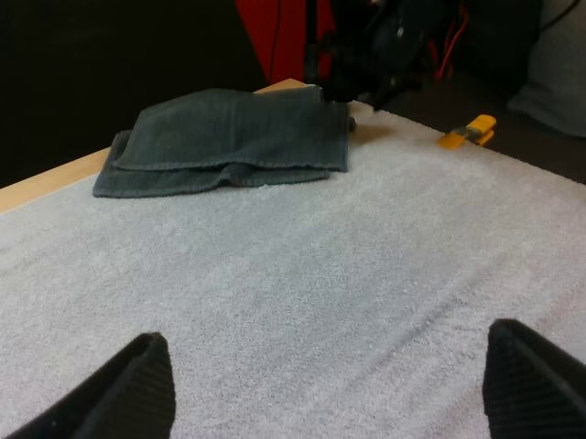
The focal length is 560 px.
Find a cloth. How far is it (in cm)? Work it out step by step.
Location: (198, 142)
Edges: (111, 150), (348, 126)
Apparent size = √((348 - 111)² + (150 - 126)²) = 238 px
Actual size ≈ 30.9 cm
Depth = focal length · actual size / apparent size = 560 · 30.9 / 238 = 72.7 cm
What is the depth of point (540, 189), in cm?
64.9
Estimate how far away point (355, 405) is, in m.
0.419
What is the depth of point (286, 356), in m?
0.457
